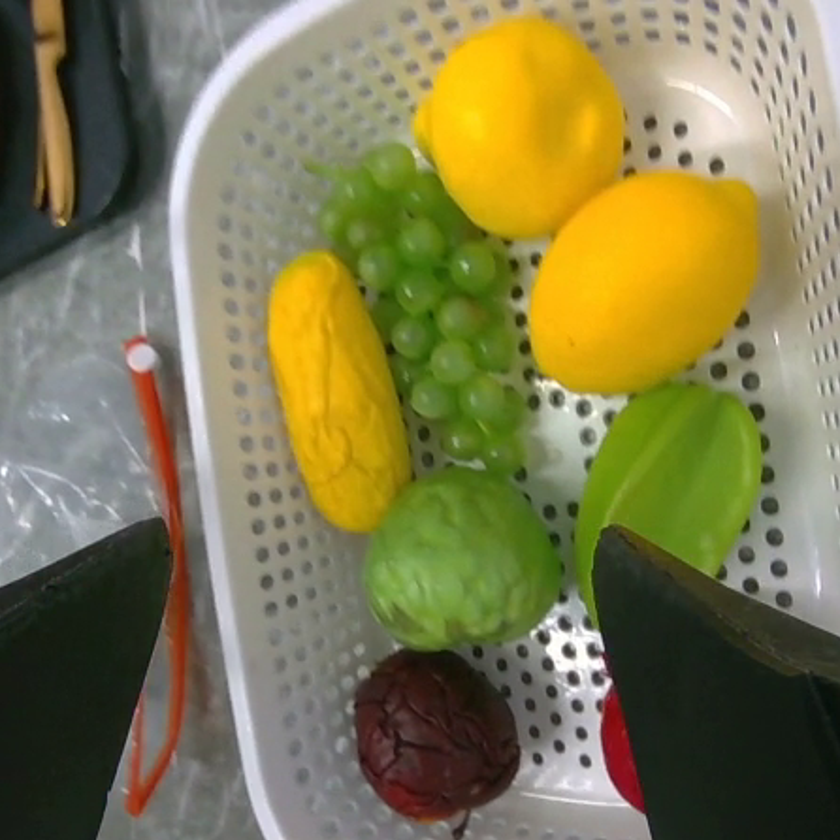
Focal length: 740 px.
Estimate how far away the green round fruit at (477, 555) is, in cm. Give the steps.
Real span ≈ 7.0 cm
Edge pixels: (367, 567), (552, 547)
Apparent span = √((552 − 367)² + (567 − 547)²) = 186 px
Distance = focal length × real span / apparent span = 740 × 7.0 / 186 = 27.8 cm
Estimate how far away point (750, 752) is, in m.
0.081
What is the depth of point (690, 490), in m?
0.249
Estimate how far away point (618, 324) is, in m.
0.243
